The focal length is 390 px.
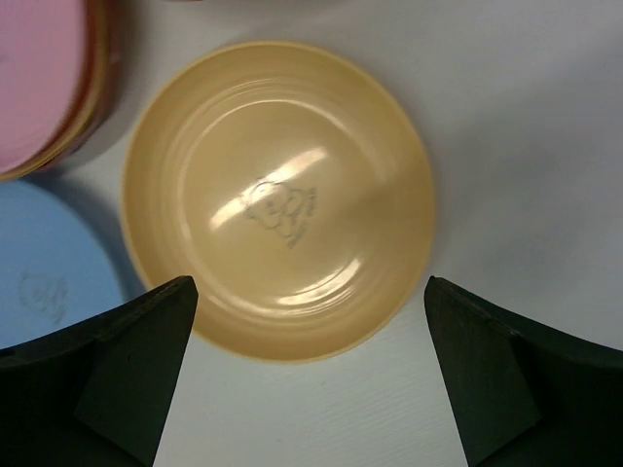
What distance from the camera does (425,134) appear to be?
229mm

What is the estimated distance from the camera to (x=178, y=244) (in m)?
0.276

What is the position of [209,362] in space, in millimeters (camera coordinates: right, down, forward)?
(-75, 99, 291)

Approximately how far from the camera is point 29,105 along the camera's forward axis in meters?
0.250

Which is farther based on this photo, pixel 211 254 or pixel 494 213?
pixel 211 254

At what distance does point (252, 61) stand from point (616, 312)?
264 millimetres

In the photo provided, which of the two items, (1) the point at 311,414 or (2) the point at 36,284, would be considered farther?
(2) the point at 36,284

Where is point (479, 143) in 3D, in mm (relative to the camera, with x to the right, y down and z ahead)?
(100, -52, 224)

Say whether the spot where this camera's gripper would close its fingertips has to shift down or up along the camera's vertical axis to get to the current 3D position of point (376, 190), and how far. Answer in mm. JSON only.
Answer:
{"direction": "up", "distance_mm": 47}

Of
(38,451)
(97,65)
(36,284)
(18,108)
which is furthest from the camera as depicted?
(36,284)

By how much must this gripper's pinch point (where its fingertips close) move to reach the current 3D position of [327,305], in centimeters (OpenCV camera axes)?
(1.3, 2.8, 11.0)

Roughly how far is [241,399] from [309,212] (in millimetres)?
155

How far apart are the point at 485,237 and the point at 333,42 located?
15.0cm

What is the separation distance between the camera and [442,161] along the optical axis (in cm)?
23.0

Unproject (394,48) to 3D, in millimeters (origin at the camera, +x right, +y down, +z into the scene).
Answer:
(51, -107, 222)

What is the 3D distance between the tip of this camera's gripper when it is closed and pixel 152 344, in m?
0.060

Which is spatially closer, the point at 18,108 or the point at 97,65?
the point at 97,65

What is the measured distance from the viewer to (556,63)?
0.681ft

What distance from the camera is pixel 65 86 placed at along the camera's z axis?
24.0 centimetres

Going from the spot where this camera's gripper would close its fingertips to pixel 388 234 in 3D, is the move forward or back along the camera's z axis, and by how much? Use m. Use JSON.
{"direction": "forward", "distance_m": 0.091}

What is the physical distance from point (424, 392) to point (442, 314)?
0.159 meters

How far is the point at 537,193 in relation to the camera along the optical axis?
0.730 feet

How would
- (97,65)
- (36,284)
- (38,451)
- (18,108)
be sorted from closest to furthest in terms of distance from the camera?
(38,451)
(97,65)
(18,108)
(36,284)

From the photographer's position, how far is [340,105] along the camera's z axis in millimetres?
232

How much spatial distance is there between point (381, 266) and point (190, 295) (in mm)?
135

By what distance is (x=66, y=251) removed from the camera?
11.53 inches

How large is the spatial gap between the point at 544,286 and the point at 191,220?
9.21 inches
